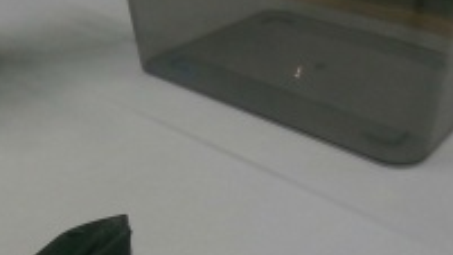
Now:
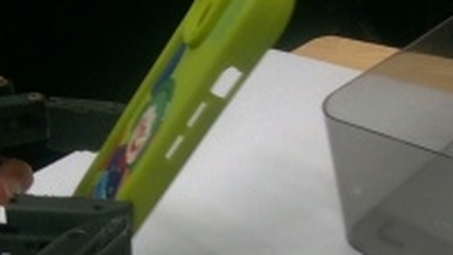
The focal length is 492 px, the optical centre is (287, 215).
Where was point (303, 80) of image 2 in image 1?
out of view
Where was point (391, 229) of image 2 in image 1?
[173, 35]
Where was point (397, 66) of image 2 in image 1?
out of view
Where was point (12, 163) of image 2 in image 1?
out of view
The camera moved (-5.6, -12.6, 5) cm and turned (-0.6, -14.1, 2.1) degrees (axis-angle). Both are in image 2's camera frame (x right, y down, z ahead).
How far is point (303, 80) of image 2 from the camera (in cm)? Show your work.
Same point in image 1: out of view, so can't triangulate
Estimated depth ≈ 52.1 cm
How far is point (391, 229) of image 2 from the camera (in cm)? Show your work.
Same point in image 1: (173, 35)
Lens distortion: small
With the camera's turn undone = (173, 35) rotated by (0.6, 14.1, -2.1) degrees = (289, 36)
Disparity in y = 36 - 229 = -193 px
Pixels from centre = 36 - 215 = -179 px
Depth = (focal length · move down - pixels from centre · move ahead) / disparity = (492 · (-12.6) - (-179) · 5) / (-193) = (-6199.2 - (-895)) / (-193) = -5304.2 / (-193) = 27.5 cm
